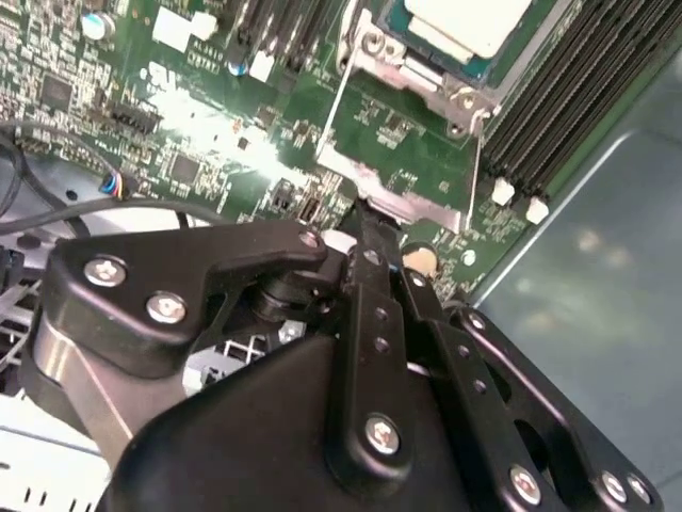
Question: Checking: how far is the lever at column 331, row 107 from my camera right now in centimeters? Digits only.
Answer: 18.2

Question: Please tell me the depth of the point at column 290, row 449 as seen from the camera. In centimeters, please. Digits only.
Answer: 6.1

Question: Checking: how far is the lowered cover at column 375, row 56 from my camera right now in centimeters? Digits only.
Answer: 16.6

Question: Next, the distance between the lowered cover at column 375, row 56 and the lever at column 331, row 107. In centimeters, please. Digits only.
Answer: 2.8

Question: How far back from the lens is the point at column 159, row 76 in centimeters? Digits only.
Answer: 17.3

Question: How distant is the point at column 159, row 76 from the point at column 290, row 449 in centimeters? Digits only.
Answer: 16.6

